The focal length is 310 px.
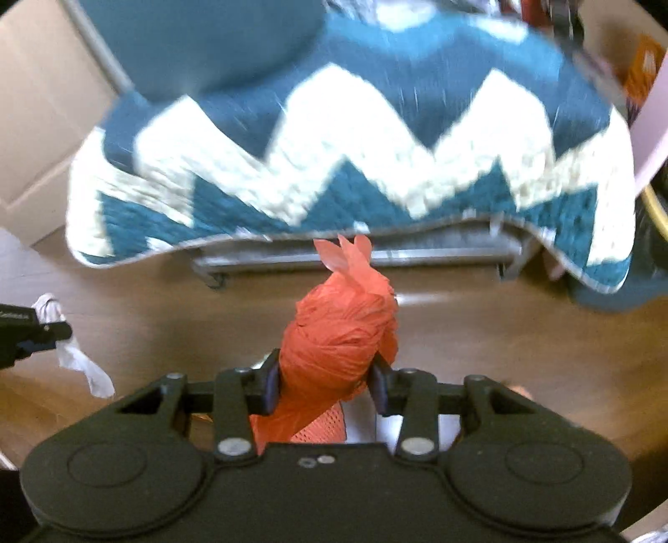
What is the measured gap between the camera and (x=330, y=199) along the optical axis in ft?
1.010

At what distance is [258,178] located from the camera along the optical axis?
0.275 m

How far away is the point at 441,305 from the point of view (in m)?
0.525

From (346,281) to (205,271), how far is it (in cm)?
46.0

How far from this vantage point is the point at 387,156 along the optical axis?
252mm

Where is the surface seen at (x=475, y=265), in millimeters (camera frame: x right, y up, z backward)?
(278, 37, -542)

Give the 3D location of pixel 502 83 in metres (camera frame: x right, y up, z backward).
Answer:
(0.152, 0.177, -0.197)

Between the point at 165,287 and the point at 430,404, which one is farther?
the point at 165,287

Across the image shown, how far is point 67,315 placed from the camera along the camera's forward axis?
0.641 metres

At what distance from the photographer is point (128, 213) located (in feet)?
1.029

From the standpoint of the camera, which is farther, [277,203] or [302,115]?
[277,203]

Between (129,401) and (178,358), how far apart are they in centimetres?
55.1

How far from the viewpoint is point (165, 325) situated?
58.3 cm

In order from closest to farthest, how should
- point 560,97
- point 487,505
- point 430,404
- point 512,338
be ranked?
point 487,505 < point 430,404 < point 560,97 < point 512,338

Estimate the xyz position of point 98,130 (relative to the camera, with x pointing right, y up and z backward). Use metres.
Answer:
(-0.266, 0.179, -0.253)

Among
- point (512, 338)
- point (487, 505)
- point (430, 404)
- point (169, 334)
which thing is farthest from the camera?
point (169, 334)

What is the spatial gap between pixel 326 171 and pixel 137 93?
26.6cm

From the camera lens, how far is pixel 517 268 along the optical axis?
0.495 meters

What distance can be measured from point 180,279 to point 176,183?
0.389 metres

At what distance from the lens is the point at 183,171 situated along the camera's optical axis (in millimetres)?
263

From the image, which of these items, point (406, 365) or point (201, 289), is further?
point (201, 289)

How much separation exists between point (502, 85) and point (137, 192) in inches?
14.97

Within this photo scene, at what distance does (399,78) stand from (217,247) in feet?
1.284
